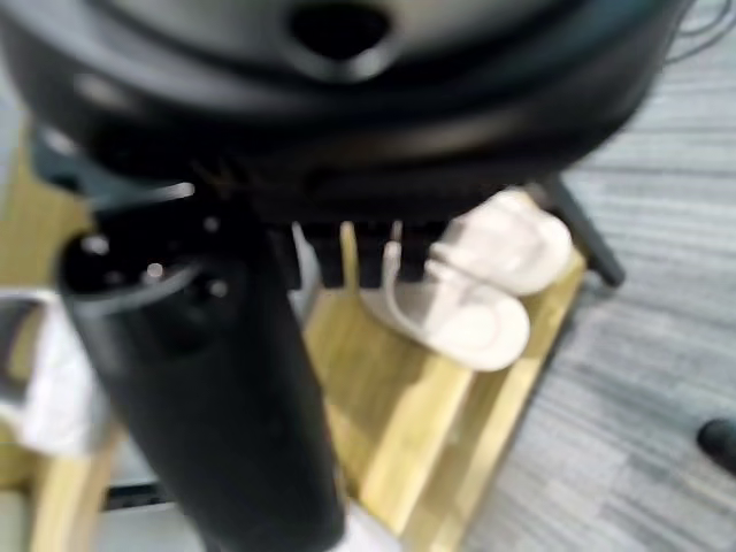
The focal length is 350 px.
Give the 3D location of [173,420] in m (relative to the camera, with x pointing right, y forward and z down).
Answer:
(-0.035, 0.062, 0.024)

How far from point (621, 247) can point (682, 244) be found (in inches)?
2.99

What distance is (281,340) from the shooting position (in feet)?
0.223

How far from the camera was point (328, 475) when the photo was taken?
0.088 metres

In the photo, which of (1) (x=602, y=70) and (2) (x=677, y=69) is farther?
(2) (x=677, y=69)

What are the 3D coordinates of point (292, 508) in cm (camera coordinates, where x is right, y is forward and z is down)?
(-1.7, 8.1, 5.2)

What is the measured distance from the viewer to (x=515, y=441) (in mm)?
614

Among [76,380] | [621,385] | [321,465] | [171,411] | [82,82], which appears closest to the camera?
[82,82]

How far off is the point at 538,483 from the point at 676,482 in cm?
18.6

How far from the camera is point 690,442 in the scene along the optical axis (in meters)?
0.459

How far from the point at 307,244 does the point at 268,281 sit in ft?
0.163

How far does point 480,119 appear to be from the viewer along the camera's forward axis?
0.048 m

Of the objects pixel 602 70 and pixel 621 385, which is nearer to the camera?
pixel 602 70

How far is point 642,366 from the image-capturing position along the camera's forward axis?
51.6 centimetres

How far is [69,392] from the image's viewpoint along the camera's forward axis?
0.174m

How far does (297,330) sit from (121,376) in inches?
1.21

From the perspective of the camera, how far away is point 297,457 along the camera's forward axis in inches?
3.00

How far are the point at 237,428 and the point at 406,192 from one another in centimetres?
5.4

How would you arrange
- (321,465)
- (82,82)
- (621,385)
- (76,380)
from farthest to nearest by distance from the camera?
(621,385) > (76,380) > (321,465) > (82,82)

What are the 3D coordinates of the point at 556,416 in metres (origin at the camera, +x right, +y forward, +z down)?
(0.316, 0.580, 0.218)

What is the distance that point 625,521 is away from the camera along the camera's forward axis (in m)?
0.486

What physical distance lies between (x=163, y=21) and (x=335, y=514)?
10.7cm

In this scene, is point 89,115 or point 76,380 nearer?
point 89,115
